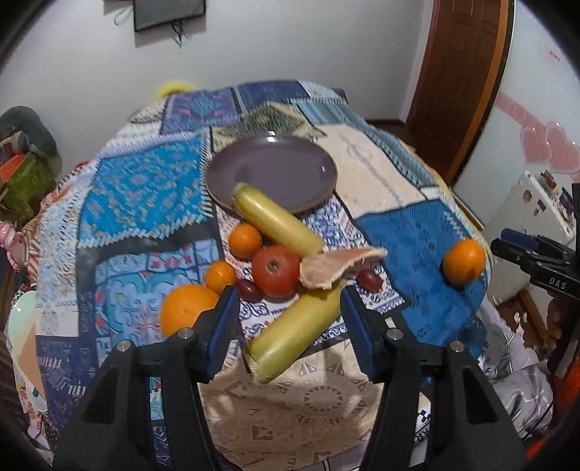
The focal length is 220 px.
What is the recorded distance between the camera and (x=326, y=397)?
140 mm

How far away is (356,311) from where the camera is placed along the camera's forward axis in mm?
89

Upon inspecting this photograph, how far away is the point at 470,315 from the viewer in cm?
20.2

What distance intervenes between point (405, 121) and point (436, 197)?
2.105 metres

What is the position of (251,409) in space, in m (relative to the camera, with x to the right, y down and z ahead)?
(-0.033, 0.142, 0.137)

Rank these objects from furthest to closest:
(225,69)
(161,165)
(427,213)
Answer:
1. (225,69)
2. (161,165)
3. (427,213)

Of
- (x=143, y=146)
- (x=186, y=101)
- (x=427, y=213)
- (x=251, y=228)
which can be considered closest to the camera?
(x=251, y=228)

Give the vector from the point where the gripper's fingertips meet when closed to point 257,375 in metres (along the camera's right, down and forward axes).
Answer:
(-0.024, 0.070, 0.009)

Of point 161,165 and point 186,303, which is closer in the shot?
point 186,303

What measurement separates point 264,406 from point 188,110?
613 mm

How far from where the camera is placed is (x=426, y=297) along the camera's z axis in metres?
0.218

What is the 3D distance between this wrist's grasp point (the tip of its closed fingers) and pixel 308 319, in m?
0.055

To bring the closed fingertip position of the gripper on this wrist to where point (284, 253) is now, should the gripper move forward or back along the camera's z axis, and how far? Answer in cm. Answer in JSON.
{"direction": "forward", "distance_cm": 7.2}

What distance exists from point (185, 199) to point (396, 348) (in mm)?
290

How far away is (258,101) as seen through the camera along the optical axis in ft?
1.724

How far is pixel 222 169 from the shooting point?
0.321m

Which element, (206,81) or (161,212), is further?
(206,81)

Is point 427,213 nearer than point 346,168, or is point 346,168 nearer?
point 427,213

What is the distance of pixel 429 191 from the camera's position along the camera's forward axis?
352 millimetres

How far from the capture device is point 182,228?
0.825 ft

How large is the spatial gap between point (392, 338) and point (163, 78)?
1449 mm

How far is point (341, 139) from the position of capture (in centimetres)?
42.4

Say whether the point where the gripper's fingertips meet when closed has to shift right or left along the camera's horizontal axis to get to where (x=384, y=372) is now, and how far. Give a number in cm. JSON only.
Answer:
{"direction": "right", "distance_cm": 3.2}

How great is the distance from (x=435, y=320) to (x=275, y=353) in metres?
0.174

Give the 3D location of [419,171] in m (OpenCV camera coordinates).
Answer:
(0.262, -0.128, 0.391)

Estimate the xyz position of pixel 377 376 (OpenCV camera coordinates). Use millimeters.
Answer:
(30, 49, 61)

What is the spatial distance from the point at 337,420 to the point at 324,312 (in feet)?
0.325
